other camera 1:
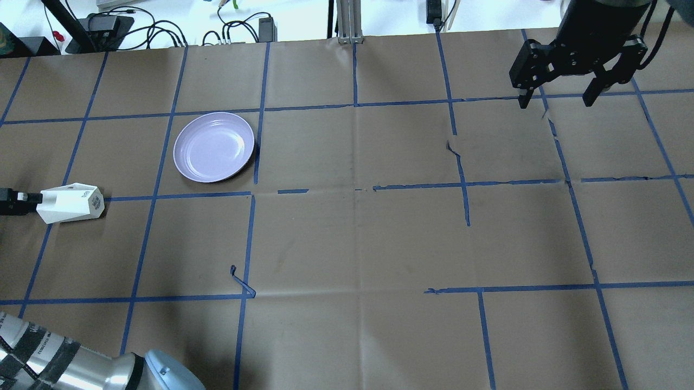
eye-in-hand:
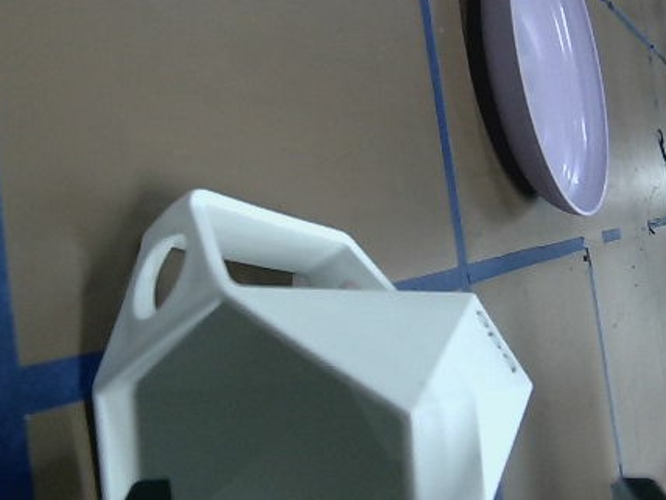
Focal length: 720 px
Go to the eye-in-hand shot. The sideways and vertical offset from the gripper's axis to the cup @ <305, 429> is 1.9 cm left and 2.4 cm up.
